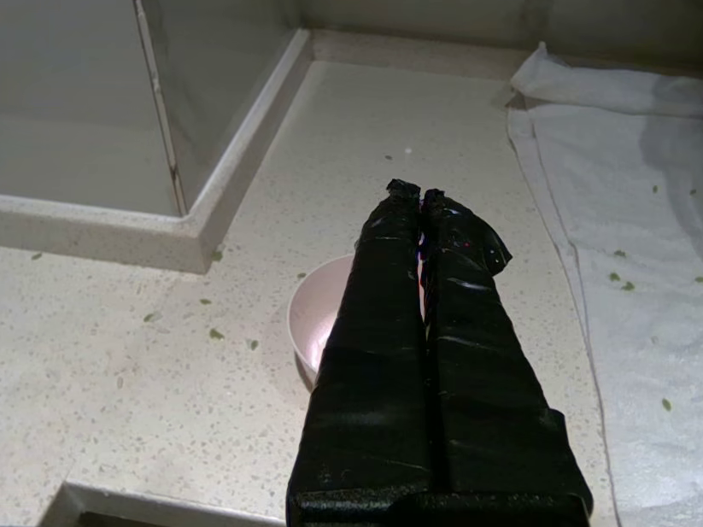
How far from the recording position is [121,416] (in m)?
0.354

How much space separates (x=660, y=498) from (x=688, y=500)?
0.048 ft

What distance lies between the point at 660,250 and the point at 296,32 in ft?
1.614

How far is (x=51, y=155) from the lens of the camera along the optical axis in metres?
0.407

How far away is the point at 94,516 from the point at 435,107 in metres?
0.529

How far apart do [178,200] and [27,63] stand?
12.7cm

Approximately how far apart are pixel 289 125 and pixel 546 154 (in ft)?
0.908

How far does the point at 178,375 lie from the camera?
0.378 m

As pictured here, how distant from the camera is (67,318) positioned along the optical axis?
0.411m

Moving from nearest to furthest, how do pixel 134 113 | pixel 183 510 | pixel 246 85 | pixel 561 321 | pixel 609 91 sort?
pixel 183 510 → pixel 134 113 → pixel 561 321 → pixel 246 85 → pixel 609 91

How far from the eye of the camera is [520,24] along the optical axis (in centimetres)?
68.5

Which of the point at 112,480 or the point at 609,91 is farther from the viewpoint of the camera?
the point at 609,91

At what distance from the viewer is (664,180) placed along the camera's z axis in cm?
55.1

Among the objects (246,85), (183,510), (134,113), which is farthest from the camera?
(246,85)

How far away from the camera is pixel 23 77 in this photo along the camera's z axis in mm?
367

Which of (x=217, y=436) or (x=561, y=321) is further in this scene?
(x=561, y=321)

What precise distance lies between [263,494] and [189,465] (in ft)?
0.158

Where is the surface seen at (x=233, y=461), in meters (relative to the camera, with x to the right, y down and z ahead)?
(-0.070, 0.118, 0.336)

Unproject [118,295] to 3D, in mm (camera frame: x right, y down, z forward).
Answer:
(-176, 24, 427)

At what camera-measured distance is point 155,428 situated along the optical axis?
13.76 inches

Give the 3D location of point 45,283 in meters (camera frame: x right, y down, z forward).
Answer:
(-0.234, 0.015, 0.434)

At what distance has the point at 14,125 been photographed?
39.4cm
